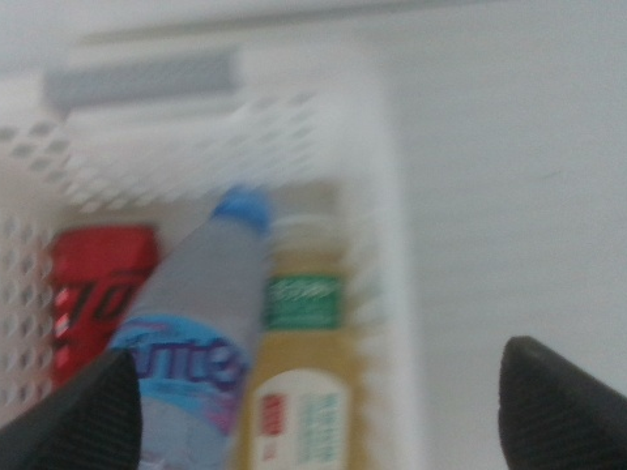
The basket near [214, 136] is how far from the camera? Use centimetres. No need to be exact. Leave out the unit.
26
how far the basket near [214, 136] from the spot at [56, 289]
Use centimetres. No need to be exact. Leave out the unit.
13
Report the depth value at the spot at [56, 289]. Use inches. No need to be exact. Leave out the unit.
12
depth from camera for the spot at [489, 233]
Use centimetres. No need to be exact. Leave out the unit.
35
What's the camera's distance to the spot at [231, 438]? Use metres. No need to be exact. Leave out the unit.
0.25
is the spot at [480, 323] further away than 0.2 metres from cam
Yes
